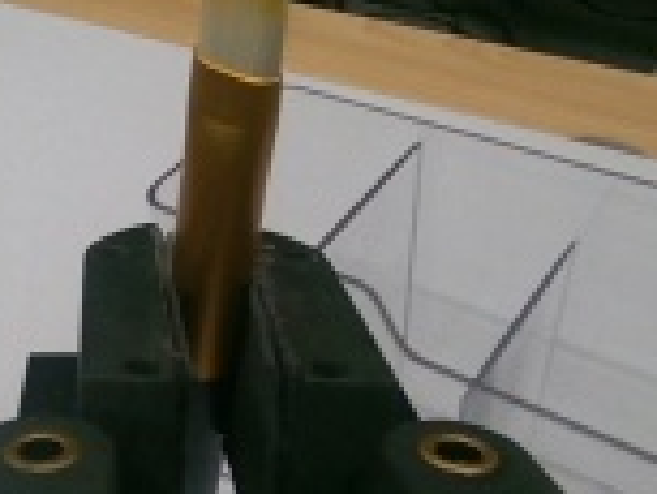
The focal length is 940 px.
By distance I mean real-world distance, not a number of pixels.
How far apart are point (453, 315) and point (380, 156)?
5.2 cm

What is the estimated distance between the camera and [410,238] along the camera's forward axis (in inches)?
10.29

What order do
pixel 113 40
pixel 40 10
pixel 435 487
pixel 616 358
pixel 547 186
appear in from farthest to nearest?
pixel 40 10 → pixel 113 40 → pixel 616 358 → pixel 547 186 → pixel 435 487

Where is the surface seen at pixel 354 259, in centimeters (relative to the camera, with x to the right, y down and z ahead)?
(0.5, 0.3, 23.3)

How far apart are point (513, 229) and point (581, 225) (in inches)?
0.67

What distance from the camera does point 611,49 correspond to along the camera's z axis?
186.0 cm

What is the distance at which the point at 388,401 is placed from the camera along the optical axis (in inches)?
3.16

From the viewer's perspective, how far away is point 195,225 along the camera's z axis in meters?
0.09

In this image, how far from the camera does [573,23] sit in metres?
1.93

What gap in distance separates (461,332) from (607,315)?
0.04 meters

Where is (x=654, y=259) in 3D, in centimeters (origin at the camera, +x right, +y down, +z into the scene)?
(7.2, 0.3, 23.3)

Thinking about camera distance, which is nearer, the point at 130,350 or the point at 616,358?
the point at 130,350

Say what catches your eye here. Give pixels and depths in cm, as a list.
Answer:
- gold ferrule (216, 204): 9.1 cm

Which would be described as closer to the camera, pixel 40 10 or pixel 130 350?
pixel 130 350

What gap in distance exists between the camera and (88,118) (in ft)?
1.43

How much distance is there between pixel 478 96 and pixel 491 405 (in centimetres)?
30.8

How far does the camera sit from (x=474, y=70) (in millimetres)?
503

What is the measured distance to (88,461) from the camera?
0.224ft
